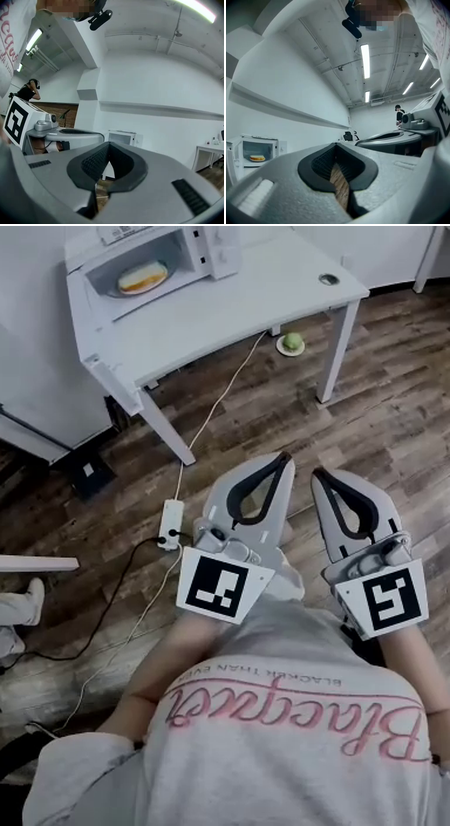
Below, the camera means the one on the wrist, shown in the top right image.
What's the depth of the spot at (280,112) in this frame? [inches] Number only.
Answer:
31.8
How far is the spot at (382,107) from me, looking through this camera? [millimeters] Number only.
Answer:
4141
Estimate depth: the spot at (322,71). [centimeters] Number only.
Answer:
194.6
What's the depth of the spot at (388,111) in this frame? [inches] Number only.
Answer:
153.9
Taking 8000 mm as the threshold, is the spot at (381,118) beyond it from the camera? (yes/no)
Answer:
no
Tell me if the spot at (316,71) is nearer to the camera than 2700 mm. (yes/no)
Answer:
yes
